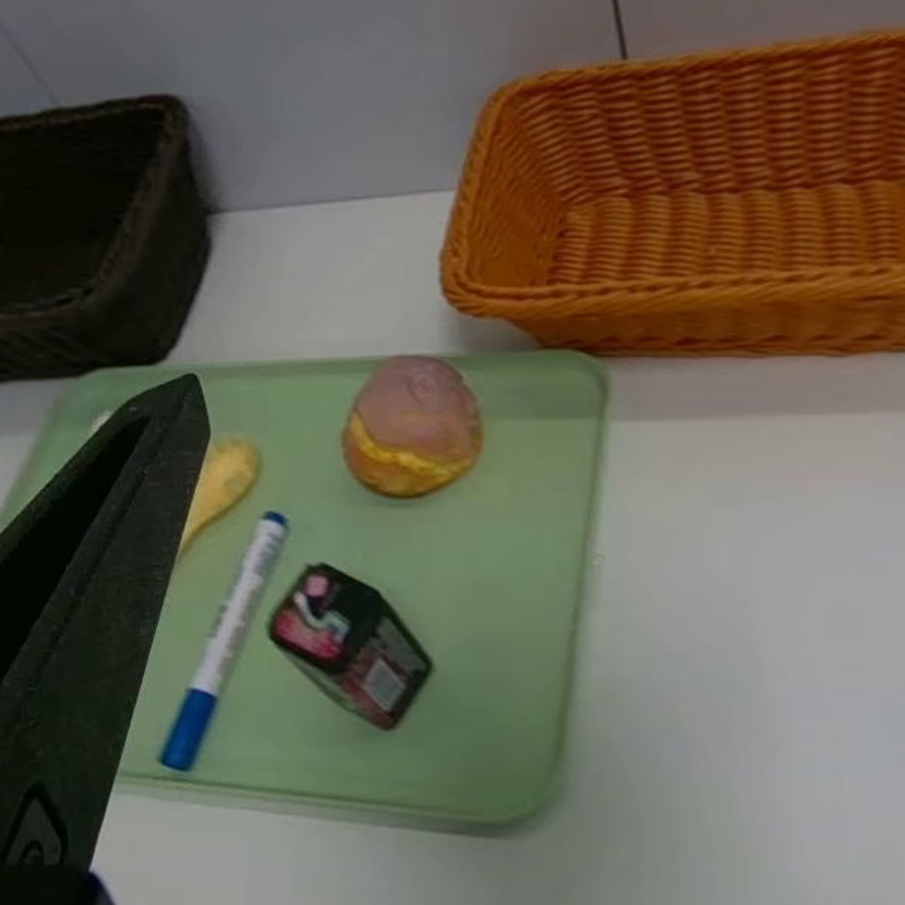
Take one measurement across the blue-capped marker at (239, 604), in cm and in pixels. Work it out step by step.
Actual size ≈ 14.0 cm
Edge pixels: (172, 769), (277, 513)
Size in pixels = √((277 − 172)² + (769 − 513)²) = 277 px
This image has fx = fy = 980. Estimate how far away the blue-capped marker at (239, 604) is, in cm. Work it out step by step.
Distance from the camera = focal length × actual size ÷ size in pixels = 980 × 14.0 ÷ 277 = 49.5 cm
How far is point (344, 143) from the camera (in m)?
0.670
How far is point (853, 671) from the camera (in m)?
0.419
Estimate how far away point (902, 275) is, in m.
0.427
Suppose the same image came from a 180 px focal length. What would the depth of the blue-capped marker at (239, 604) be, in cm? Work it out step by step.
Distance from the camera = focal length × actual size ÷ size in pixels = 180 × 14.0 ÷ 277 = 9.1 cm
